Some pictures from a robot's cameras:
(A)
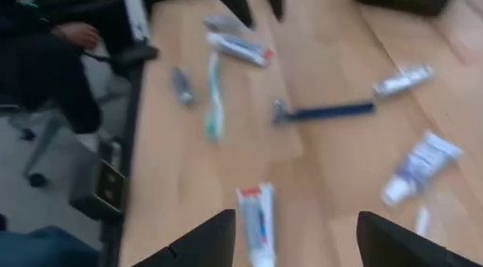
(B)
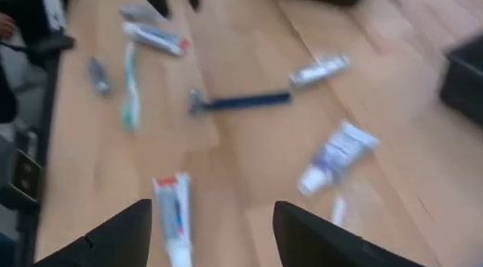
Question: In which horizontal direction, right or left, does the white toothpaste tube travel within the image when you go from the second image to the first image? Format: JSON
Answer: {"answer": "right"}

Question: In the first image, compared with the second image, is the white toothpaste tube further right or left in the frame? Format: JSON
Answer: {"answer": "right"}

